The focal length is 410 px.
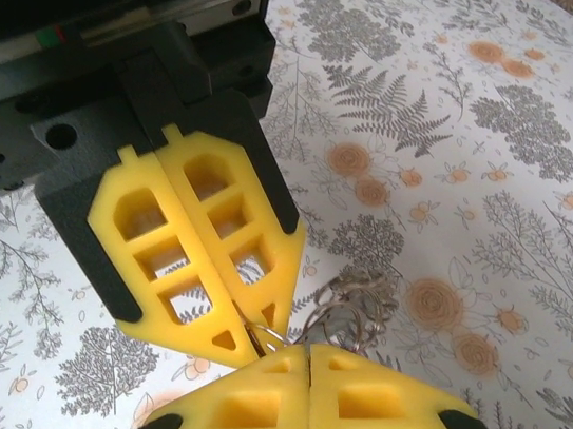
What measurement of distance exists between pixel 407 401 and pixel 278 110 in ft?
1.217

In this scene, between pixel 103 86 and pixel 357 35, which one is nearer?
pixel 103 86

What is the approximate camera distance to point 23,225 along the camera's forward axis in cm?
34.0

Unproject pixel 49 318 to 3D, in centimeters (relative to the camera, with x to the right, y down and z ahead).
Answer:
(-16.6, 7.3, 29.5)

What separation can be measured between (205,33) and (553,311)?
29.8 cm

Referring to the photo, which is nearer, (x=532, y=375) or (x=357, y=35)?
(x=532, y=375)

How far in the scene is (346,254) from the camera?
12.50 inches

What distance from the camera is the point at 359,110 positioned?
0.409 m

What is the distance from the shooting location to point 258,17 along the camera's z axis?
126 millimetres

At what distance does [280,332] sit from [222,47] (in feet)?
0.285

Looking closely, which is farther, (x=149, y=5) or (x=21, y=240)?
(x=21, y=240)

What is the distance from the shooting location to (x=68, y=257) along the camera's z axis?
322 mm

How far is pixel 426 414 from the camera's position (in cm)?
6.1

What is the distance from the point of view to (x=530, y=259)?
31.0cm

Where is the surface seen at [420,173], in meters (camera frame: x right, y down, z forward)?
(0.119, -0.037, 0.361)

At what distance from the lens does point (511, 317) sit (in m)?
0.285

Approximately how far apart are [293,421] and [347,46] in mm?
471
